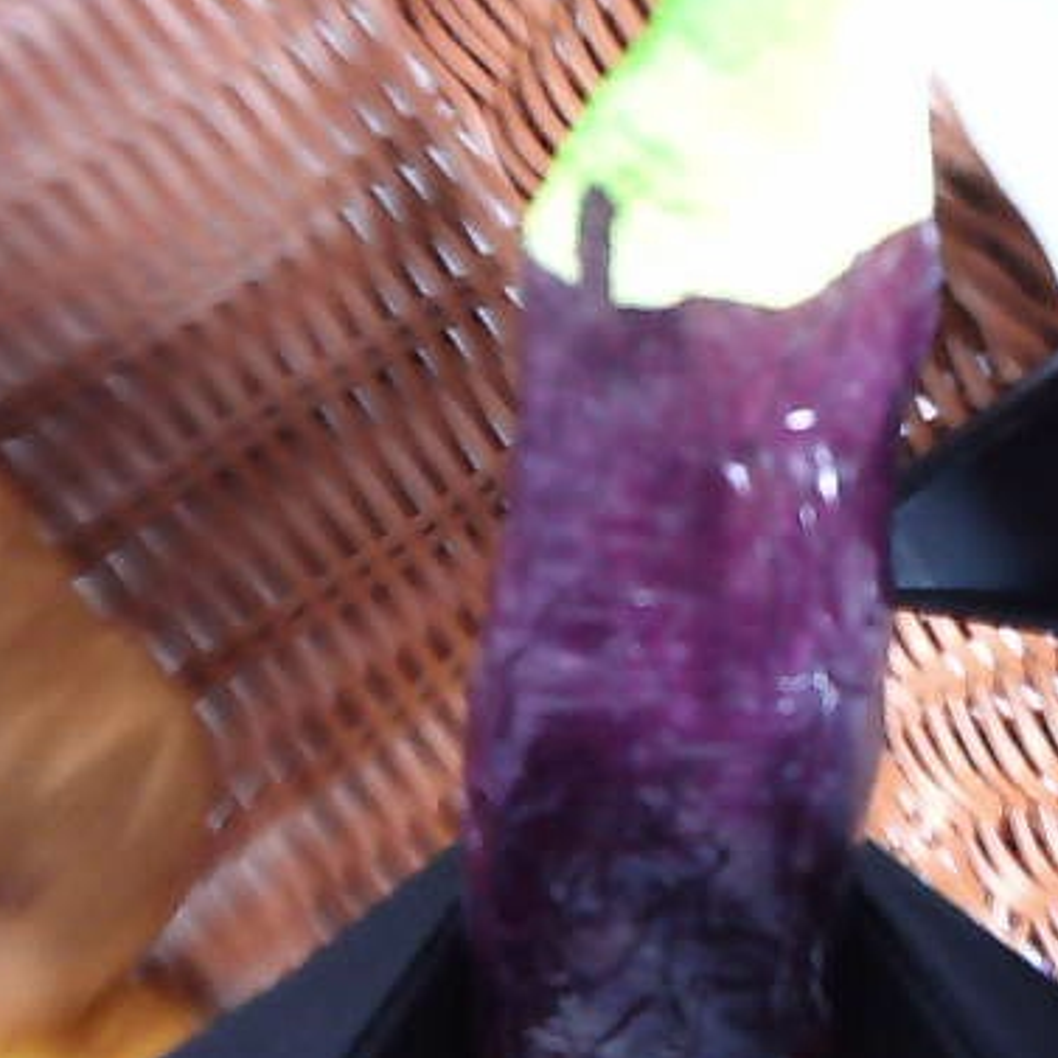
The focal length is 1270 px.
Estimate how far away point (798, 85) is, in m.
0.085
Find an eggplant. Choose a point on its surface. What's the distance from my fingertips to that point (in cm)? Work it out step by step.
Where the fingertips would meet: pixel (660, 862), depth ≈ 13.3 cm
Eggplant: pixel (680, 666), depth ≈ 9.1 cm
Ahead = object depth − fingertip depth = 9.1 − 13.3 = -4.2 cm
Right of the fingertips ≈ 0.1 cm
Down from the fingertips ≈ -2.3 cm
Total distance = √(ahead² + right² + down²) = √((-4.2)² + 0.1² + (-2.3)²) = 4.8 cm
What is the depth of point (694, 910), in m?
0.095
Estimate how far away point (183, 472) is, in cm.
18.7
